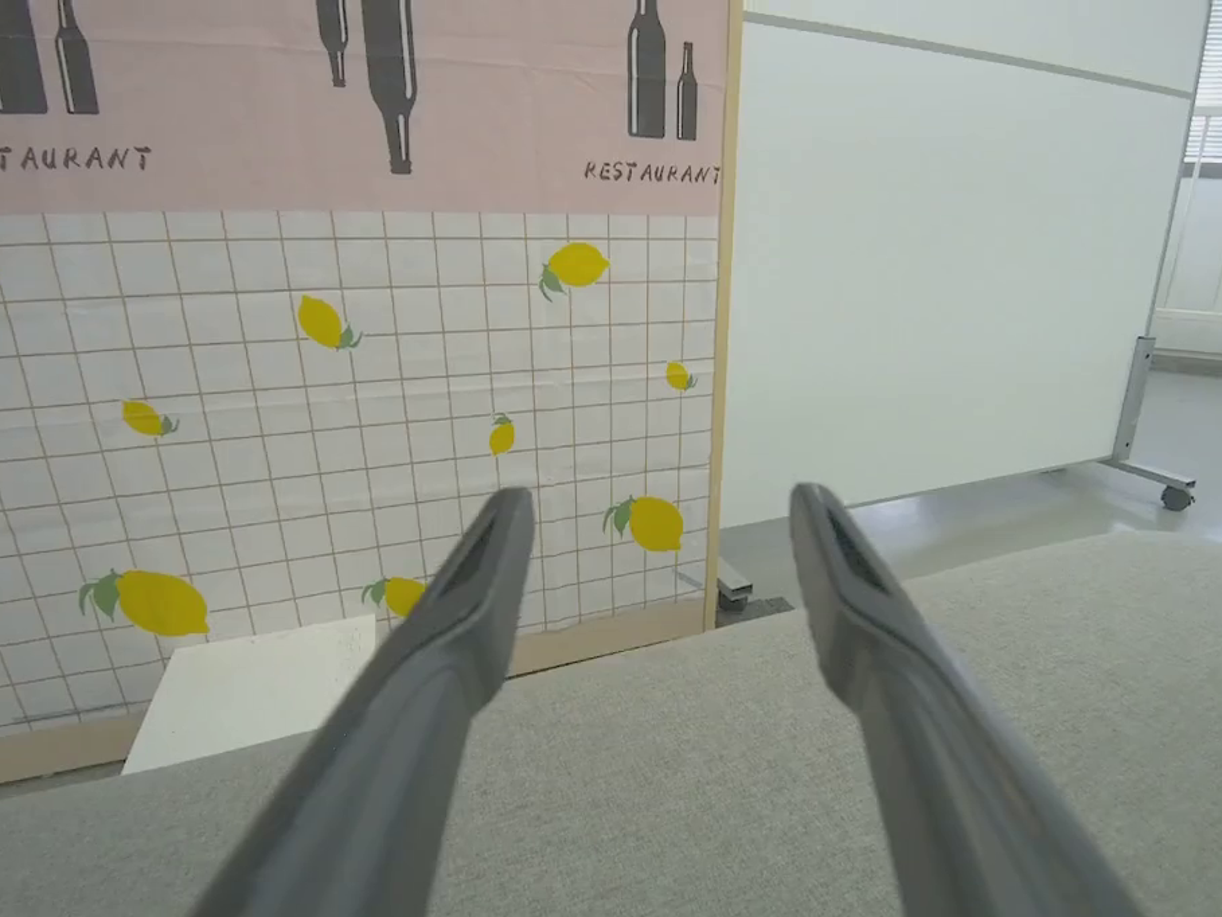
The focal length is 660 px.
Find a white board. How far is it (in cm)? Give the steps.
Pixel: (959, 179)
Opposite edges: (895, 495), (969, 58)
Size in pixels = sqrt((969 - 895)^2 + (495 - 58)^2) = 443 px
Real size: about 79.3 cm
Distance from the camera = focal length * real size / size in pixels = 660 * 79.3 / 443 = 118.1 cm
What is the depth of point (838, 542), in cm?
9.5
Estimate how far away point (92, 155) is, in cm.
57.2
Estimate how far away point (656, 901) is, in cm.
23.3
